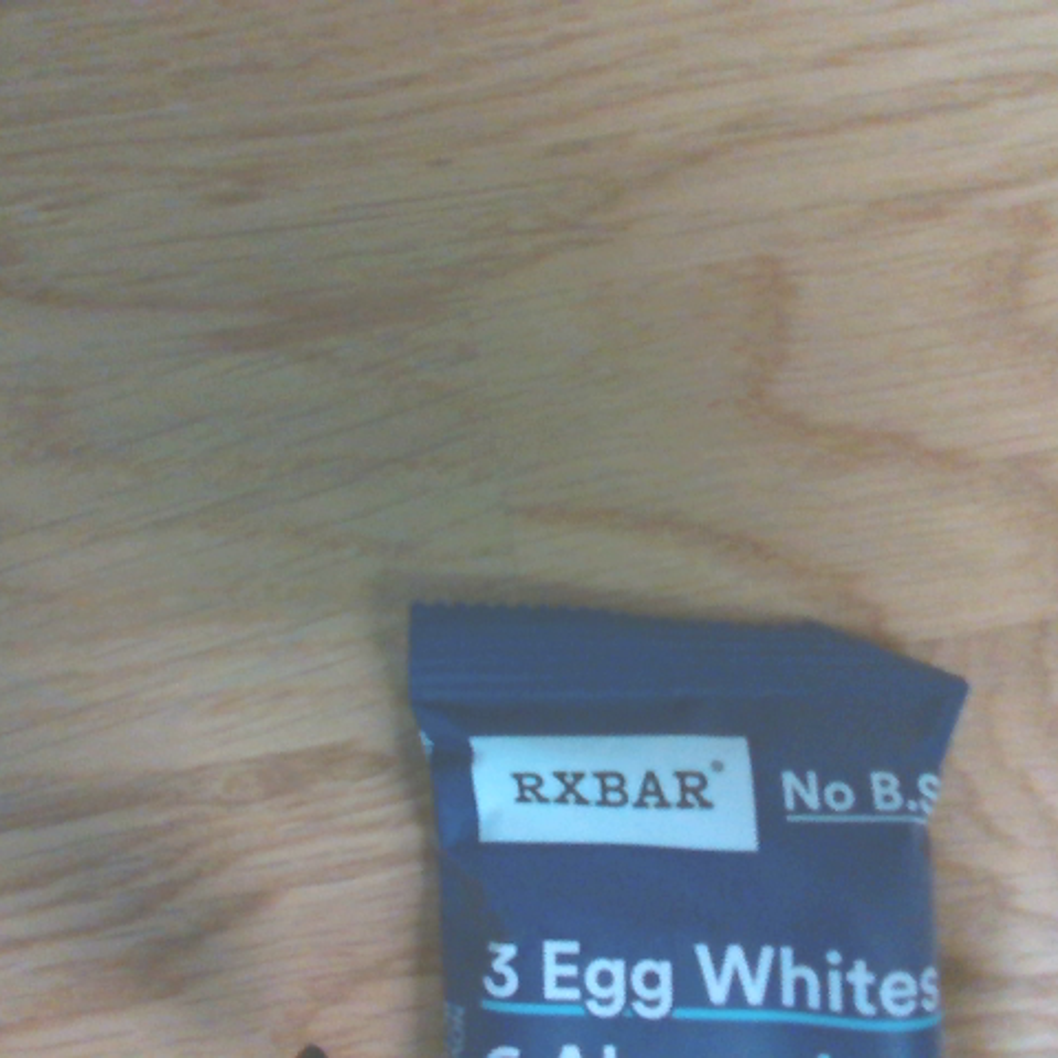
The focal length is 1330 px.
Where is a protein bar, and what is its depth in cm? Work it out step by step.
Pixel: (695, 858)
Opposite edges: (437, 829), (928, 850)
Apparent size = √((928 - 437)² + (850 - 829)²) = 491 px
Real size ≈ 6.3 cm
Distance = focal length × real size / apparent size = 1330 × 6.3 / 491 = 17.1 cm
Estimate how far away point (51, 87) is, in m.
0.192
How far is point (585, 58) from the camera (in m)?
0.190
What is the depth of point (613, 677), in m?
0.174
